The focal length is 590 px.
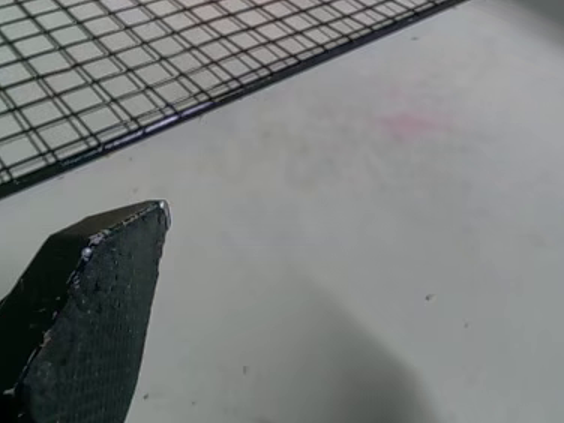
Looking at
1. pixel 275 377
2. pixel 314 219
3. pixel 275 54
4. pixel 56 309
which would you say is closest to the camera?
pixel 56 309

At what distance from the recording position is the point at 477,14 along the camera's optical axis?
250 mm

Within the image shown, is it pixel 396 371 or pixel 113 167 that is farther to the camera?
pixel 113 167

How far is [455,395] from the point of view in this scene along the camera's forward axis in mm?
135

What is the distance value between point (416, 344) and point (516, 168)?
0.076 meters

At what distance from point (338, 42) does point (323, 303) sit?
0.121 metres

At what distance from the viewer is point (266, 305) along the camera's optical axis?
148 millimetres

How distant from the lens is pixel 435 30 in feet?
0.786

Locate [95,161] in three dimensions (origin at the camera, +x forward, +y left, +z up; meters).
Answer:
(0.178, 0.055, 0.015)

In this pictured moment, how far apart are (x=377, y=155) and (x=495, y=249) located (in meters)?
0.047

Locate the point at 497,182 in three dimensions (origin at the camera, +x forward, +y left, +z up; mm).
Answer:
(182, -67, 9)

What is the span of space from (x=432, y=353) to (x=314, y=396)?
0.031m

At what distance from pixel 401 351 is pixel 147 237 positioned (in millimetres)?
73

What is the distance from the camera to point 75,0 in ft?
0.782

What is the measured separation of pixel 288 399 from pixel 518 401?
5.2cm

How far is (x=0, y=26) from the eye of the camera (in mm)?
223

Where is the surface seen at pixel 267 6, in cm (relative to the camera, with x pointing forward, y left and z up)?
(24.4, 0.6, 8.6)

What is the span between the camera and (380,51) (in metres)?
0.226

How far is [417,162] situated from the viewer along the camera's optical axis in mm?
185

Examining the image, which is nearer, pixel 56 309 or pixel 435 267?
pixel 56 309

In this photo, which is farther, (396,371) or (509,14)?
(509,14)

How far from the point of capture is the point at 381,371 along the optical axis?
13.8cm

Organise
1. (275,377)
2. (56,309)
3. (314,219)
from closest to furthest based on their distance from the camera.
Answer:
1. (56,309)
2. (275,377)
3. (314,219)
